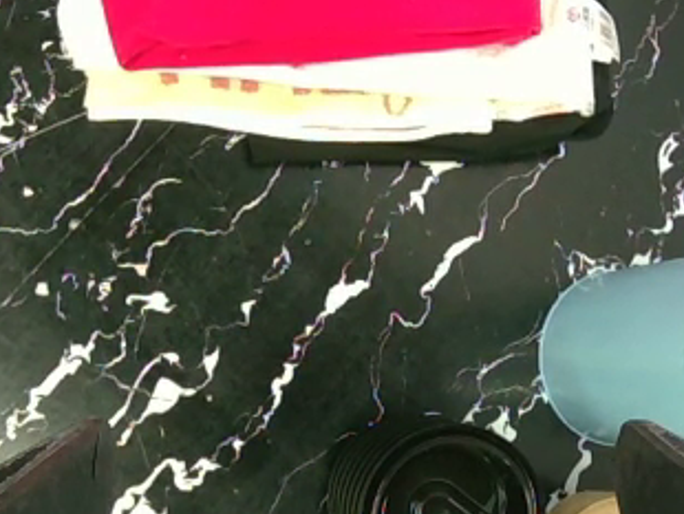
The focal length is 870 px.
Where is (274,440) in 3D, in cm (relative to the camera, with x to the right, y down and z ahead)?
(-3.6, 9.8, 45.7)

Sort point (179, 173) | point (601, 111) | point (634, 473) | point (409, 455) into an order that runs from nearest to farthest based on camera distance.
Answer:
point (634, 473) → point (409, 455) → point (179, 173) → point (601, 111)

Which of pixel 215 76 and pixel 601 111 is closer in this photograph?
pixel 215 76

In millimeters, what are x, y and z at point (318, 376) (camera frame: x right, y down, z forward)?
(-13, 65, 468)

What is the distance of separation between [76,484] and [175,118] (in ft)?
1.15

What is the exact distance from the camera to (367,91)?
1.514 feet

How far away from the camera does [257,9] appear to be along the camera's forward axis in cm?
42.5

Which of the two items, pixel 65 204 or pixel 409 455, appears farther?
pixel 65 204

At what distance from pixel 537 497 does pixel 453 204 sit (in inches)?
7.08

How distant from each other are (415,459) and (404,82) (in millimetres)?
198

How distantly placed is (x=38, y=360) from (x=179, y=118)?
14.3 cm

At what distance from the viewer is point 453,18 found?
0.45 m

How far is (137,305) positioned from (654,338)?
0.26 m

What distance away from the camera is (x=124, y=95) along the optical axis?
0.45m

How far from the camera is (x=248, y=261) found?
1.525 ft

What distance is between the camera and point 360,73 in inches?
17.99

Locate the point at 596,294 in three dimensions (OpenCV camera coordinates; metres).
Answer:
(0.143, 0.021, 0.481)

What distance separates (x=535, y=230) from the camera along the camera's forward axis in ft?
1.69

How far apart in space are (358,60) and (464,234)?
4.63 inches

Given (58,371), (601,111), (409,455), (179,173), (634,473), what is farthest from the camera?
(601,111)

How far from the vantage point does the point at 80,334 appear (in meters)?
0.44

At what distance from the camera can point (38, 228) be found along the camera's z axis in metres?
0.44

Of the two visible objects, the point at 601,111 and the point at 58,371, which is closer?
the point at 58,371
